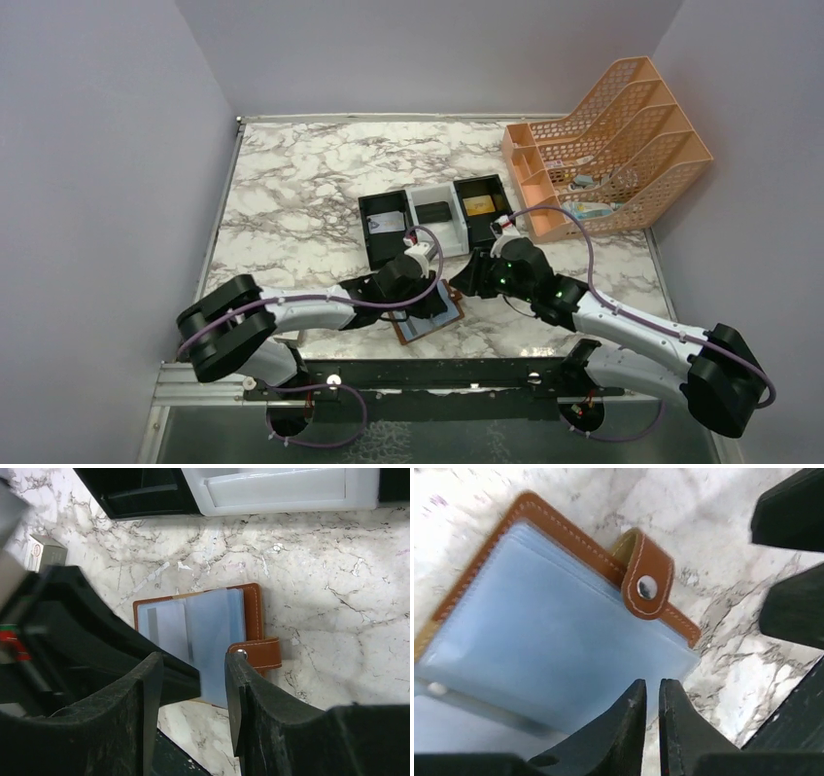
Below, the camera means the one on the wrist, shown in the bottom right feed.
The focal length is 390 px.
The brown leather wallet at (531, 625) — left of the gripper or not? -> yes
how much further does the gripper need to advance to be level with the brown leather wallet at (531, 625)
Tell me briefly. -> 1.5 centimeters.
